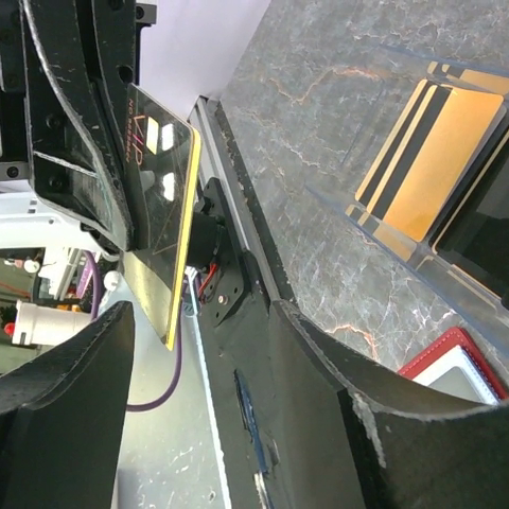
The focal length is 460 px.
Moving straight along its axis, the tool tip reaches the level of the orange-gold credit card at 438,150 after 131 millimeters.
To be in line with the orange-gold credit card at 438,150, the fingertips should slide 134 millimeters right.
